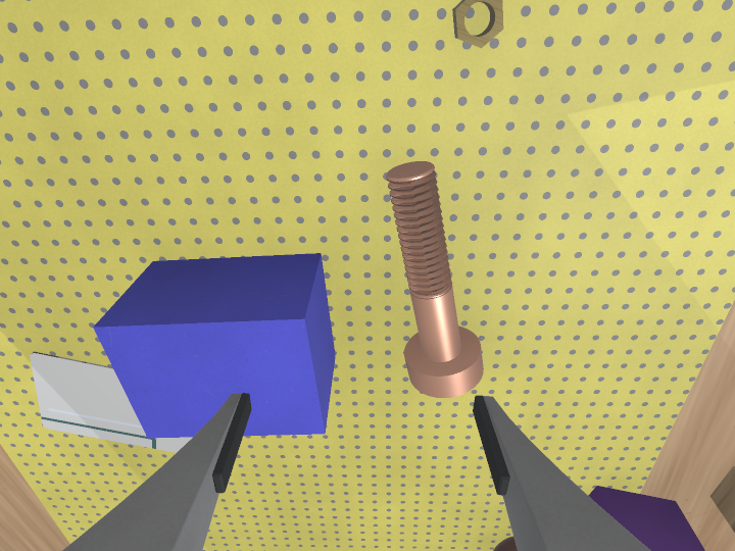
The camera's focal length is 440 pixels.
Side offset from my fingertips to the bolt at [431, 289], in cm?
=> Right 2.4 cm
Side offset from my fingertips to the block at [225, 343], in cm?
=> Left 4.4 cm
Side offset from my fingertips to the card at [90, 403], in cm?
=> Left 13.6 cm
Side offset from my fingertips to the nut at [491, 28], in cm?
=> Right 3.7 cm
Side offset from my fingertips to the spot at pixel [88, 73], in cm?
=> Left 8.7 cm
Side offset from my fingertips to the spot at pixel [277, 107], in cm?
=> Left 2.8 cm
